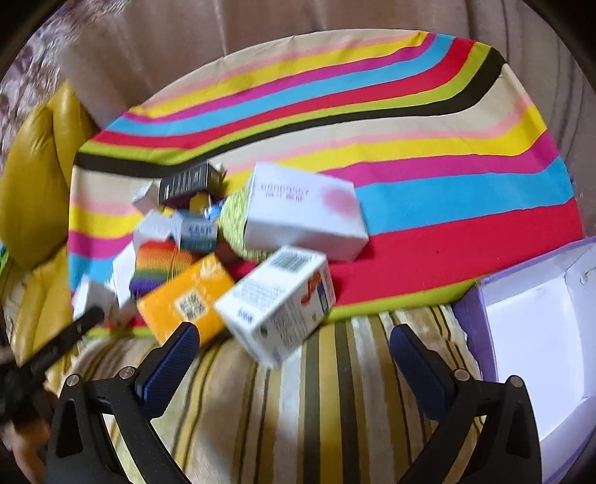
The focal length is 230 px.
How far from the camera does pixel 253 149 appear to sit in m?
0.329

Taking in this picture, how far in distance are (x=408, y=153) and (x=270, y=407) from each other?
293 mm

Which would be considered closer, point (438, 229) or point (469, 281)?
point (469, 281)

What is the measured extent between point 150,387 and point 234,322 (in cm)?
6.0

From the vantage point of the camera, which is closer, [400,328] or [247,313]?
[400,328]

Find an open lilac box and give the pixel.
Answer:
(536, 342)

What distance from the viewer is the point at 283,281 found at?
0.129m

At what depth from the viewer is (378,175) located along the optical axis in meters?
0.228

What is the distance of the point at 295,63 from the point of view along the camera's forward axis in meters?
0.402

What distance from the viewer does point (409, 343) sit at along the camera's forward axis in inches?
3.34

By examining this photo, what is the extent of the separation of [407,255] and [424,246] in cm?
1.9

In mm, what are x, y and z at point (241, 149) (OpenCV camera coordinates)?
(-87, -176, 341)

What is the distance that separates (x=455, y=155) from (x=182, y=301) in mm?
337

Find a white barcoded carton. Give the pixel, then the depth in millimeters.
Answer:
[279, 301], 118 millimeters

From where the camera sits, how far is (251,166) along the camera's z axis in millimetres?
301

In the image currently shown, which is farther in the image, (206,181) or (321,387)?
(206,181)

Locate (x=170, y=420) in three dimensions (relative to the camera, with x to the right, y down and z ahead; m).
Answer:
(-0.076, 0.100, 0.099)

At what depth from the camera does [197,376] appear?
127mm

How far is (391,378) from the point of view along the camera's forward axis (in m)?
0.101
